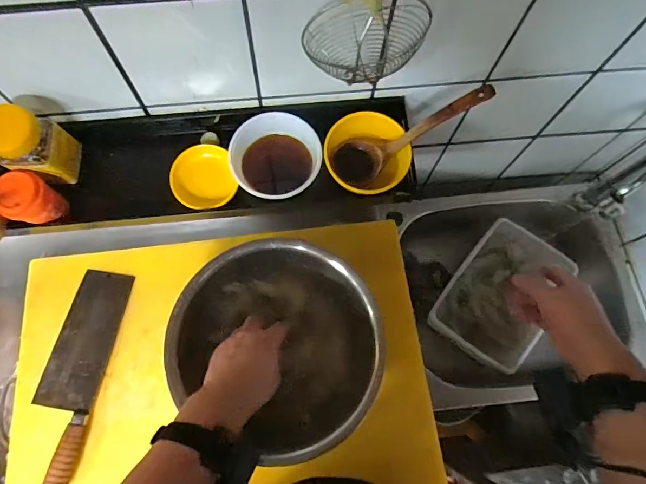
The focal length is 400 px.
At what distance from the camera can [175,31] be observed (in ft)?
1.712

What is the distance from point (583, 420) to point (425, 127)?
1.202ft

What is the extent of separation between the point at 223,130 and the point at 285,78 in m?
0.117

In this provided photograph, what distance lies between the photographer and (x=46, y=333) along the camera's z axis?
57.1 cm

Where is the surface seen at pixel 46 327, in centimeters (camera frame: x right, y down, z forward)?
(-40.6, 12.5, 57.4)

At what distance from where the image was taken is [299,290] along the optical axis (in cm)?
58.4

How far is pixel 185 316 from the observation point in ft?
1.671

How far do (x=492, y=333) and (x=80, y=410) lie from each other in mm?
673

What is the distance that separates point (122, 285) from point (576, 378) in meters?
0.611

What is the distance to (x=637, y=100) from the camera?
66.6 cm

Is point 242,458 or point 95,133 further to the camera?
point 95,133

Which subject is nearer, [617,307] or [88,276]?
[88,276]

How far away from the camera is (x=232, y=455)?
1.293ft

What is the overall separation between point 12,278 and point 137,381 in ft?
0.995

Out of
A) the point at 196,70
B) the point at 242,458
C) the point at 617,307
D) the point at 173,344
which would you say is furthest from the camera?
the point at 617,307

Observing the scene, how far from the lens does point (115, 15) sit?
1.540 ft

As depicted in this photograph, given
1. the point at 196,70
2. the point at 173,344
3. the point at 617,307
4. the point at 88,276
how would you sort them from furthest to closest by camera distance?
1. the point at 617,307
2. the point at 88,276
3. the point at 196,70
4. the point at 173,344

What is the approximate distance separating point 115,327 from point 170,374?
162 millimetres

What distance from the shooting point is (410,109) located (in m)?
0.585

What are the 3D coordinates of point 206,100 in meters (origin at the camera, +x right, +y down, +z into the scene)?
(-0.151, -0.183, 0.517)

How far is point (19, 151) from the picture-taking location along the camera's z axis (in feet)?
1.451

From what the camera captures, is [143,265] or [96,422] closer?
[96,422]

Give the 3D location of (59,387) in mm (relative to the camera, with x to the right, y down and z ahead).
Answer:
(-365, 202, 541)
